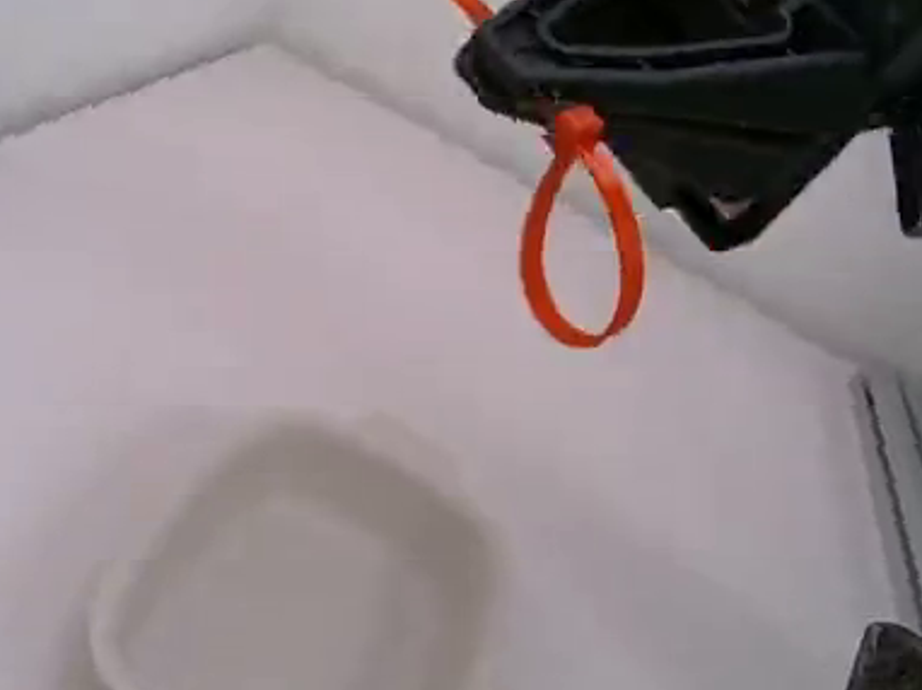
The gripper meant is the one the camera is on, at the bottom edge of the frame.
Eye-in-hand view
is the shallow white dish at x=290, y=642 left of the jaws
Answer yes or no. yes
how much further does the gripper need to advance to be level with the shallow white dish
(in centimetres) Roughly is fine. Don't use digits. twenty-three centimetres
